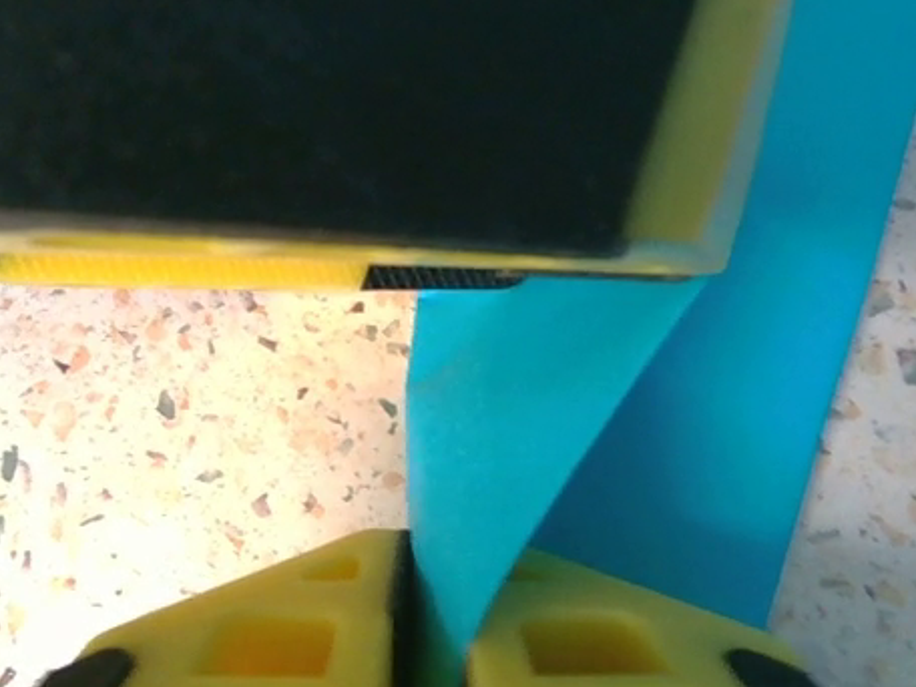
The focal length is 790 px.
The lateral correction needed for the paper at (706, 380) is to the right.
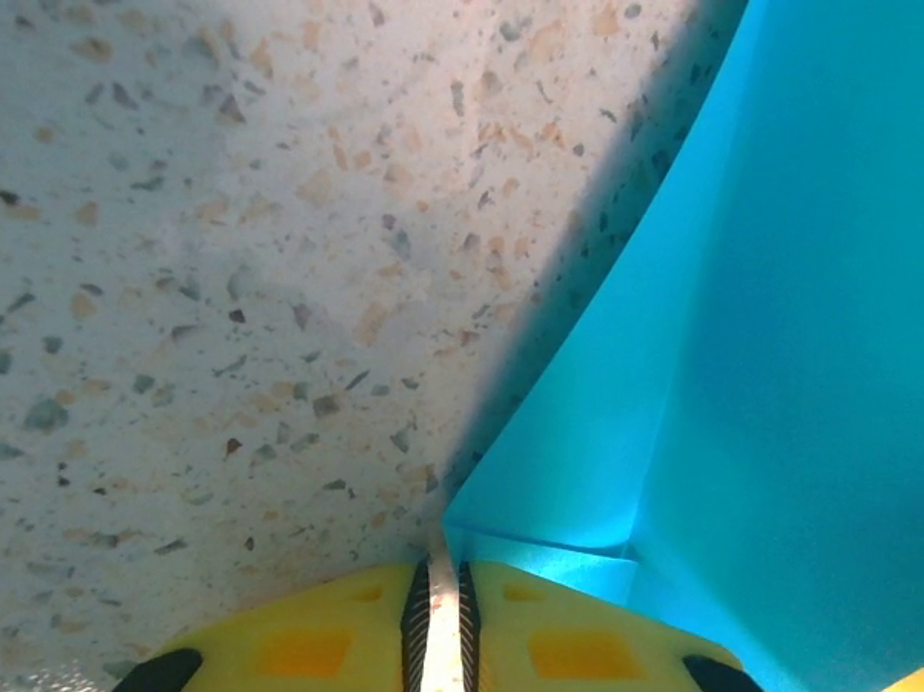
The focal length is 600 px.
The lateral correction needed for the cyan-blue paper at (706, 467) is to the right.
